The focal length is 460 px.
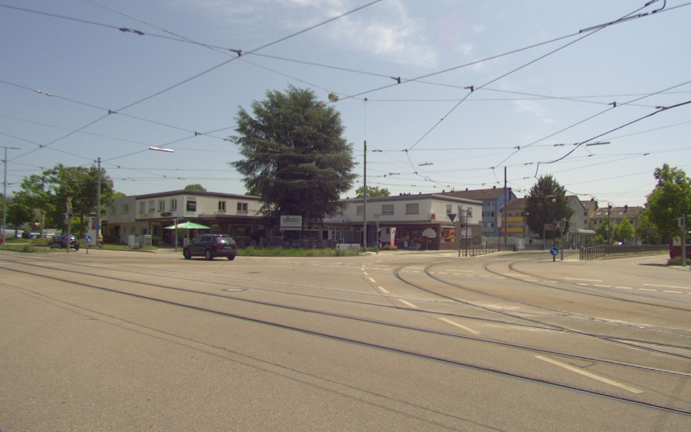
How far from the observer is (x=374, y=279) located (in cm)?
1681

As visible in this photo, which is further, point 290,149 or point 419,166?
point 290,149

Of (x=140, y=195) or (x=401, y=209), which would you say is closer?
(x=401, y=209)

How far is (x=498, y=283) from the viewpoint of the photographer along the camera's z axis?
15.9 meters

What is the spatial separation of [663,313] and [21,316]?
12252 millimetres

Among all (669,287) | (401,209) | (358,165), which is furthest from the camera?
(401,209)

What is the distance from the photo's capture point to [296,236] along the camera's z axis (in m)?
53.6

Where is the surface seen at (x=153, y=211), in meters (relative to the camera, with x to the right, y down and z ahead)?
(-25.61, -0.60, 62.61)

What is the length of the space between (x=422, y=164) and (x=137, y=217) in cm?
4350

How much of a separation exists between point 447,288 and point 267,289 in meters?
5.39

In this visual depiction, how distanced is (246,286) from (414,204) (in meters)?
47.2

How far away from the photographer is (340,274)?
60.8 feet

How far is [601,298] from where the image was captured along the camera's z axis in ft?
38.7

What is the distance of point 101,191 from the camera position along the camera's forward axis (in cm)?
6418

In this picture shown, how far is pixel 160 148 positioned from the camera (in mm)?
33674

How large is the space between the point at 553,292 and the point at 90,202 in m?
65.7

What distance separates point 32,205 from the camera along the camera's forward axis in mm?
69720

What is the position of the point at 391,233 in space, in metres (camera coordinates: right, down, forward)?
(5.66, 2.09, 54.97)

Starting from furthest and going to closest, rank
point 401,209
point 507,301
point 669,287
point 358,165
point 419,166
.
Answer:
point 401,209 > point 358,165 > point 419,166 > point 669,287 > point 507,301

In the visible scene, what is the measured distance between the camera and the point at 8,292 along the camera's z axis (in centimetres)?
1164

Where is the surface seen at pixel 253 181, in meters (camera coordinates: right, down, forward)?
(-9.78, -3.55, 49.43)

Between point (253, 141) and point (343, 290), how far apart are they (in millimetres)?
37921

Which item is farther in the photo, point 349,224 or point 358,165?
point 349,224
